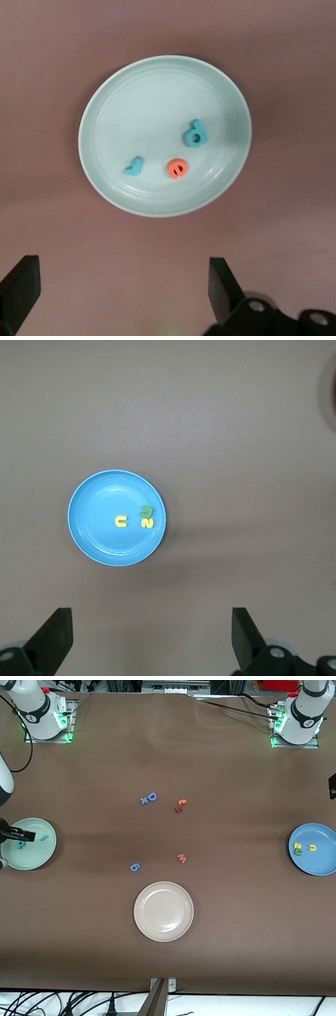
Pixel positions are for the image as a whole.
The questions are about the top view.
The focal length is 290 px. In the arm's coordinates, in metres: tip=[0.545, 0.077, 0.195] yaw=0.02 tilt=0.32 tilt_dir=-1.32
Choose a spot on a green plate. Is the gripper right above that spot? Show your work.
Green plate: pixel (130, 112)
Where the gripper would land: (122, 139)
Gap right in the picture ≈ 0.012 m
Gap up in the picture ≈ 0.034 m
Picture right, in the arm's axes = (cos(yaw), sin(yaw)) = (cos(0.02), sin(0.02)) = (1.000, 0.020)
Picture up, in the arm's axes = (-sin(yaw), cos(yaw)) = (-0.020, 1.000)
Move = gap right × picture right + gap up × picture up = 0.012 × (1.000, 0.020) + 0.034 × (-0.020, 1.000) = (0.011, 0.034) m
New position = tip + move = (0.545, 0.077) + (0.011, 0.034) = (0.556, 0.111) m
Length of the move = √(0.011² + 0.034²) = 0.036 m
Lined up (within 0.02 m)? 0.036 ≥ 0.02, so no
